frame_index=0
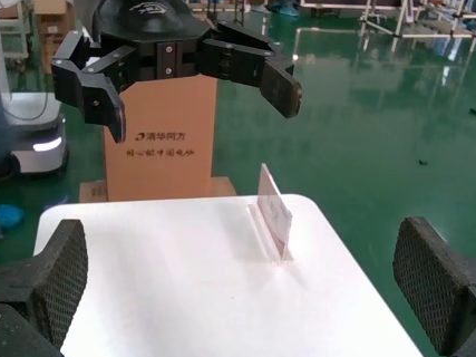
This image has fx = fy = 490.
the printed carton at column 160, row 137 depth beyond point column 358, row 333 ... 1.1 m
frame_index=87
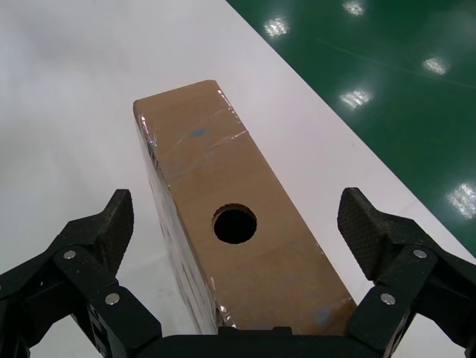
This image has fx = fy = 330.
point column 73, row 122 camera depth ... 0.5 m
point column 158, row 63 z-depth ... 0.5 m
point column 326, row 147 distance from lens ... 0.4 m
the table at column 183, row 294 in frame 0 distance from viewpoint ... 0.7 m
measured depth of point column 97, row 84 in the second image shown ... 0.5 m
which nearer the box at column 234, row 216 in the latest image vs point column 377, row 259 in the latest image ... point column 377, row 259 in the latest image
